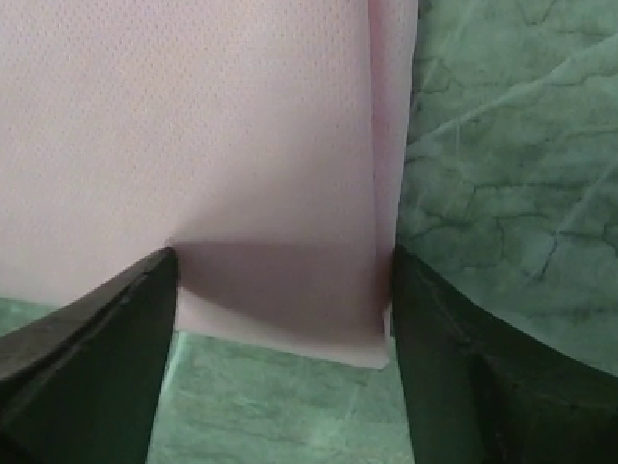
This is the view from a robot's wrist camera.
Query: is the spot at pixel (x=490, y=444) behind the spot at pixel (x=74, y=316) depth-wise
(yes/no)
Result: No.
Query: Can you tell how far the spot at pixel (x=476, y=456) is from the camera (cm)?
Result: 7.7 centimetres.
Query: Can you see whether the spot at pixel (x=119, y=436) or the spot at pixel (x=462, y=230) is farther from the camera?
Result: The spot at pixel (x=462, y=230).
